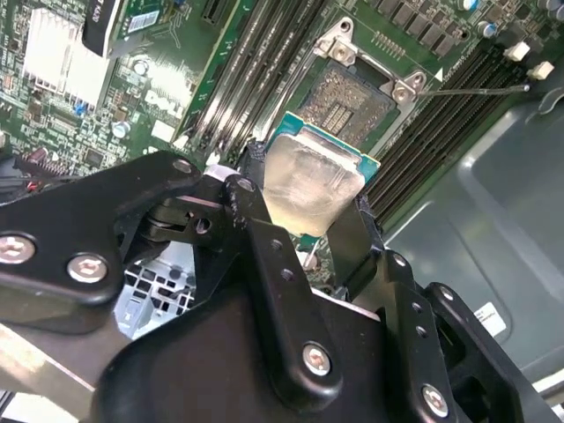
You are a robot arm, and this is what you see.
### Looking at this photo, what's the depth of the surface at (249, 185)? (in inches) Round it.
Looks like 5 in.

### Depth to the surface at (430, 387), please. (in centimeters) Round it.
That's 7 cm.

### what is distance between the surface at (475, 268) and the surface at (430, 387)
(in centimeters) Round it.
I get 15 cm.

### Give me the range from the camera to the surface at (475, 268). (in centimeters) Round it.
About 20 cm from the camera.

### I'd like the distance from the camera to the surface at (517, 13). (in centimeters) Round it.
Estimated at 19 cm.

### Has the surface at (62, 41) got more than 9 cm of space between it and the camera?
yes

